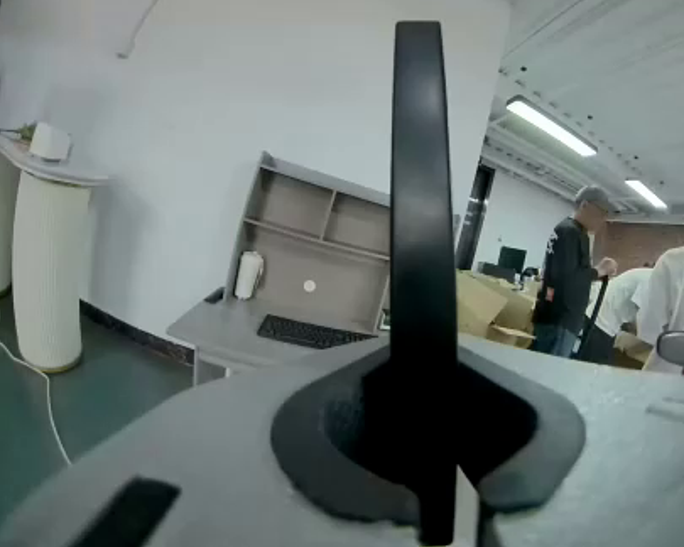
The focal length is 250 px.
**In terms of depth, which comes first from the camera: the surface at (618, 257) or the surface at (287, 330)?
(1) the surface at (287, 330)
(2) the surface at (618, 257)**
1

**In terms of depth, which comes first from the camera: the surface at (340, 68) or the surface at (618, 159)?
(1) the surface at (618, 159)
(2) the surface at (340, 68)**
2

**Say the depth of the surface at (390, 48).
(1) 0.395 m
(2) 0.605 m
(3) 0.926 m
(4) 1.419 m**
3

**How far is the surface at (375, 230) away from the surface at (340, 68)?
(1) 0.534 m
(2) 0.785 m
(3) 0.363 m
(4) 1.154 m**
2

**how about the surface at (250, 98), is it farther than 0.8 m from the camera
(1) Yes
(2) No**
1

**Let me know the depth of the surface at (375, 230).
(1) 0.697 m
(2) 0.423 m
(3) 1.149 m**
3

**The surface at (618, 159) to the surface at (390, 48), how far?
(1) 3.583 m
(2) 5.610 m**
1

